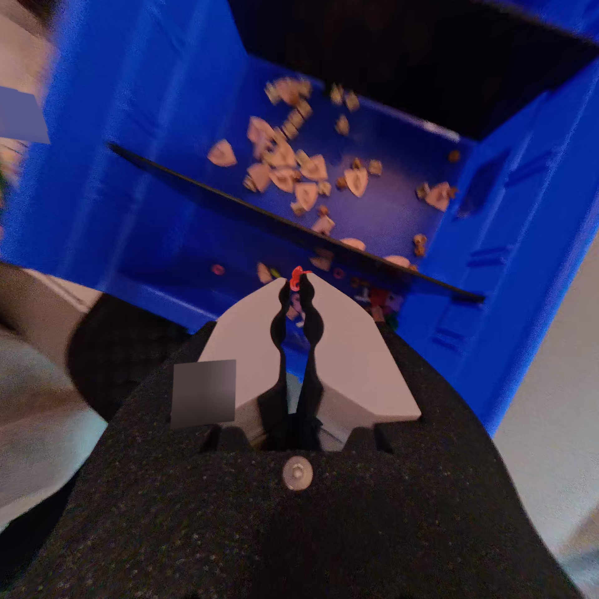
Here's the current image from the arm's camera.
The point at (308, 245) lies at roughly seventeen centimetres from the camera.
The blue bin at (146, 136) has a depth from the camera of fourteen centimetres.
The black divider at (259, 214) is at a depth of thirteen centimetres.
